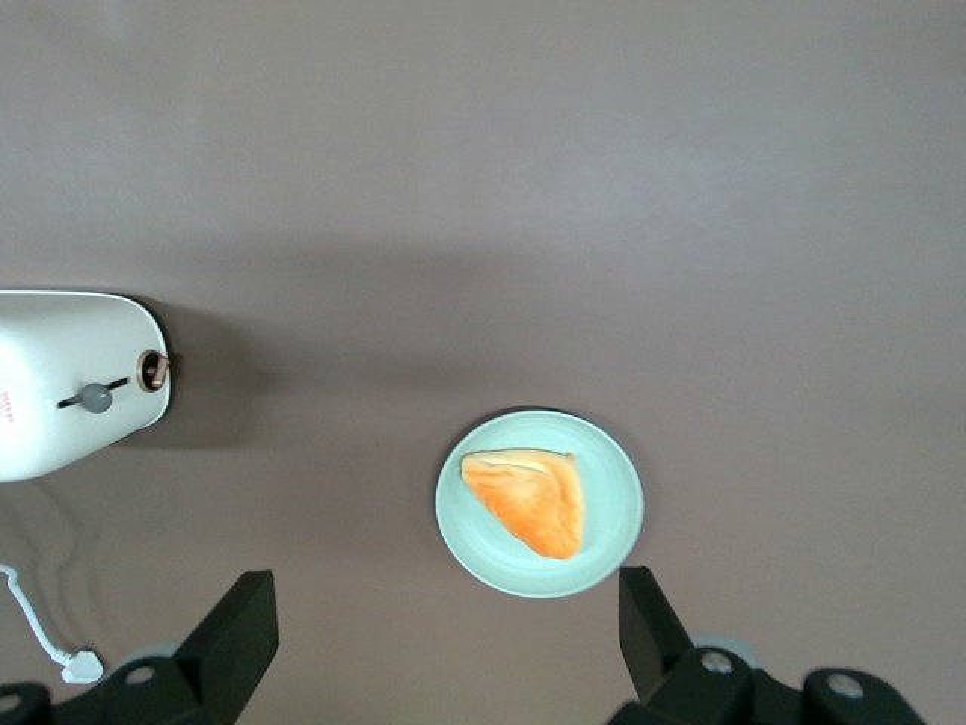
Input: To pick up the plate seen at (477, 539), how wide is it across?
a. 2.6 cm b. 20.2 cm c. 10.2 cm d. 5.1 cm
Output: b
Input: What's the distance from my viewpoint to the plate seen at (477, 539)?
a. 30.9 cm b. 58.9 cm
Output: b
